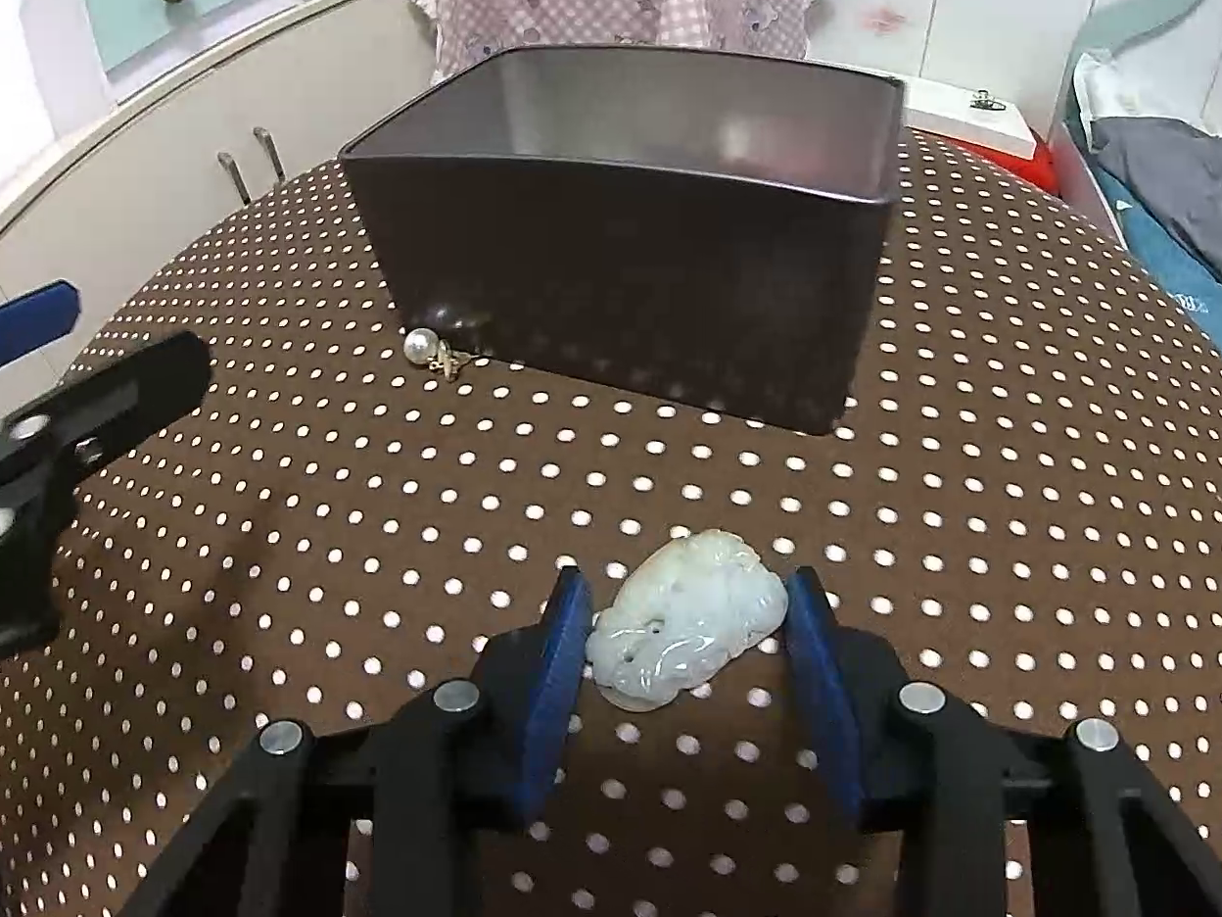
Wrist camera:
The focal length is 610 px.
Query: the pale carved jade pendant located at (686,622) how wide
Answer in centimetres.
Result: 2.7 cm.
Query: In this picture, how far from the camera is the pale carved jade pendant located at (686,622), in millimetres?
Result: 115 mm.
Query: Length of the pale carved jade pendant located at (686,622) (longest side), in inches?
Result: 1.6 in.
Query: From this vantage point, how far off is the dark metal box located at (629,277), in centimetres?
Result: 13.4 cm.
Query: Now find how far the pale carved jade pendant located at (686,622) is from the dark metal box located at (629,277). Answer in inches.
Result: 3.0 in.
